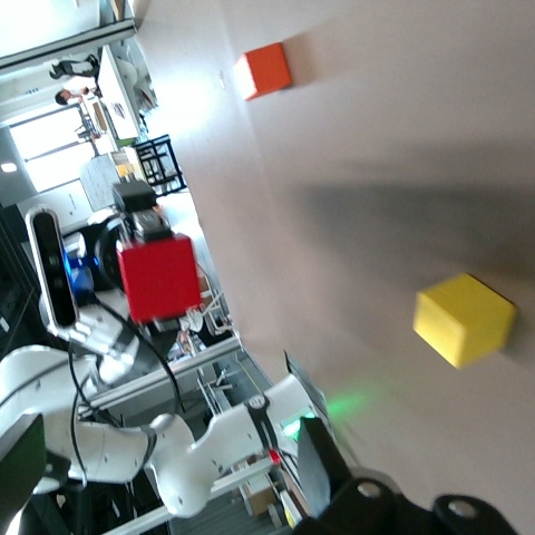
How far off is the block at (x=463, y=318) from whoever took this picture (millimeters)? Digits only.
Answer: 327
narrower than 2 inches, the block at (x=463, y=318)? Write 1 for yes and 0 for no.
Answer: 0
